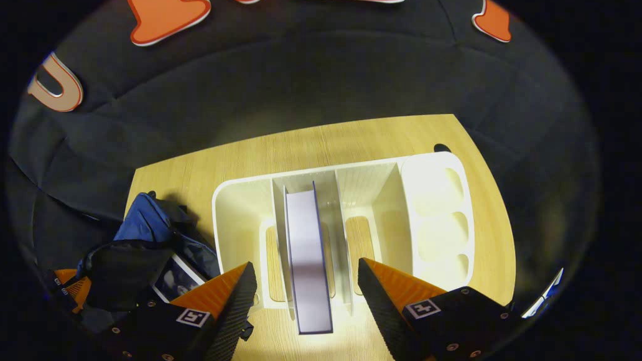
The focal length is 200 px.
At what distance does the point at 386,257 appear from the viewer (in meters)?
0.32

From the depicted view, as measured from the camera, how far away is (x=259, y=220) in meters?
0.37

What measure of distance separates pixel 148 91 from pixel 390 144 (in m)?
0.52

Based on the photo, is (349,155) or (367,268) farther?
(349,155)

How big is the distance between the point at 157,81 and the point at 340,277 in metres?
0.51

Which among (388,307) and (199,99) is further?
(199,99)

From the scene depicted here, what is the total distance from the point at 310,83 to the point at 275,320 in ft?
1.69

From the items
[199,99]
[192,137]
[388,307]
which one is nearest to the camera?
[388,307]

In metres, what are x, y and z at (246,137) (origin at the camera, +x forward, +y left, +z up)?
(0.464, 0.184, 0.121)

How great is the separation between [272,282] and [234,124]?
0.39 meters

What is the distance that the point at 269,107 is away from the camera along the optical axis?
363 millimetres

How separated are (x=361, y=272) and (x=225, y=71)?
33.5cm

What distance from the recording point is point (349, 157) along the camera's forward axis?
1.443 ft

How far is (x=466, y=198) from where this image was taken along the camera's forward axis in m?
0.22

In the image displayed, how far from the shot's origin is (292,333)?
11.35 inches

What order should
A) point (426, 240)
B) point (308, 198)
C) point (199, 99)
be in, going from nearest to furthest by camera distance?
point (308, 198) < point (426, 240) < point (199, 99)

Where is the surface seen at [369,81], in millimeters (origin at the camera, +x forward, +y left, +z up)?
(316, -94, 203)

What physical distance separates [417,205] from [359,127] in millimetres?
301

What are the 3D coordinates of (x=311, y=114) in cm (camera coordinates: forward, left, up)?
(41.5, 1.8, 16.3)

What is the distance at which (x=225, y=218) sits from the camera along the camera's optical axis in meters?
0.25

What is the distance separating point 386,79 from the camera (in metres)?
0.32

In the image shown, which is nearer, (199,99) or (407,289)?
(407,289)

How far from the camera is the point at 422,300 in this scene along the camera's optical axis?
0.07m
